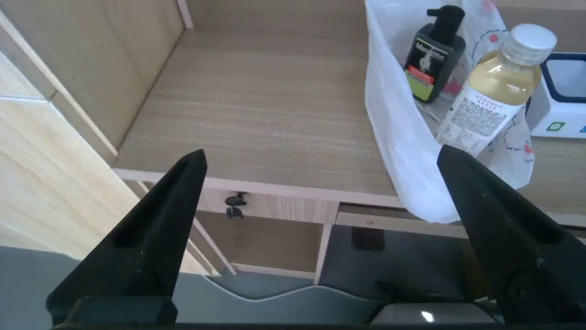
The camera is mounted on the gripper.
1. How far back from the lens is the bag at (402,137) in millimetres?
about 327 mm
2. How far is the surface at (157,152) from me, looking through this camera in millimetres?
about 422 mm
3. From this vantage point, how far off is the surface at (270,160) in millimetres?
about 413 mm
4. Out of the surface at (287,29) and the surface at (386,181), which one is the farther away?
the surface at (287,29)
5. camera to the surface at (417,251) distance pls
Measure in millimetres.
about 1058 mm
